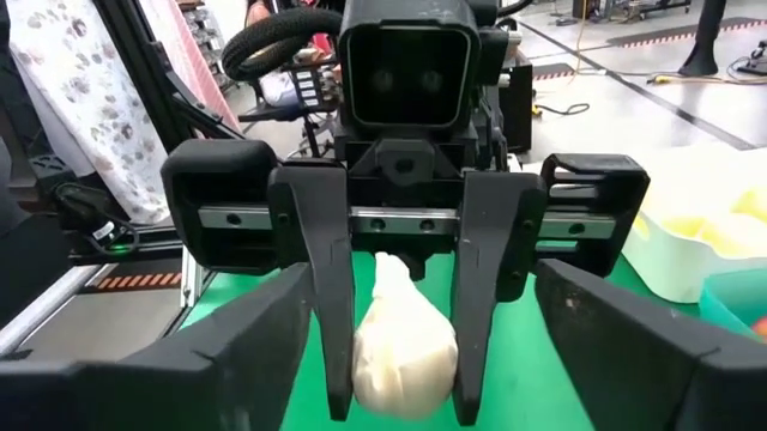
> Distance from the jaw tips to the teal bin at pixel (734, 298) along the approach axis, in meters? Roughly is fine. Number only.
0.18
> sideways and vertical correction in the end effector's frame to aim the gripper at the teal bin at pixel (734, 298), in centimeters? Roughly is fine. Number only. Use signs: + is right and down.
28, 12
